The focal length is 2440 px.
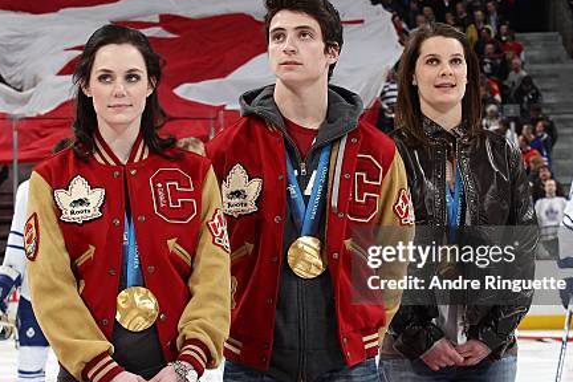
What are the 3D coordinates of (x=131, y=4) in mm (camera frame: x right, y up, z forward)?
(-2313, 2789, 36554)

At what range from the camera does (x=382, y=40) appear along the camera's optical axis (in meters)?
33.7

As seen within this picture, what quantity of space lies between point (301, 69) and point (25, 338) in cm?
743

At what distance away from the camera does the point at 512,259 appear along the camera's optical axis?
6.52m

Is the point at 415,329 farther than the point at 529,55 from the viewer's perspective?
No

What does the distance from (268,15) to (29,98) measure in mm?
24746

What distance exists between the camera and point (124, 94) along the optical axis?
19.6 feet

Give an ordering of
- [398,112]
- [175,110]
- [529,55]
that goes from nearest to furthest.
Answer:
[398,112] < [175,110] < [529,55]

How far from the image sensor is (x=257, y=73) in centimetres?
3200

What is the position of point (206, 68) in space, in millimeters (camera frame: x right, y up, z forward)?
(-1079, 1650, 32843)

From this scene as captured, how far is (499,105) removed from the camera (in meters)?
28.3

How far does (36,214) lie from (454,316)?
1.24 metres

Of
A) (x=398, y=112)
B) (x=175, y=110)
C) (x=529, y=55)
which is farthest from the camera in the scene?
(x=529, y=55)

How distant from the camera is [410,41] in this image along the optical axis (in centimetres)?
685

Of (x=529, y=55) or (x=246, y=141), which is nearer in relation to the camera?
(x=246, y=141)

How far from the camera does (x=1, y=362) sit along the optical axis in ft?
66.6

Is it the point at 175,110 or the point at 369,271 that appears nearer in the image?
the point at 369,271

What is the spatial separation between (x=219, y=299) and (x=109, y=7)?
31094 mm

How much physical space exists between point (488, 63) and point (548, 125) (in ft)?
17.3

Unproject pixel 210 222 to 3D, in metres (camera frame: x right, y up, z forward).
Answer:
(-0.18, -0.08, 5.88)

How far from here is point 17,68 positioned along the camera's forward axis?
108ft

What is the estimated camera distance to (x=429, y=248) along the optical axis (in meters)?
6.49

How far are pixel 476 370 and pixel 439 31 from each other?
988mm
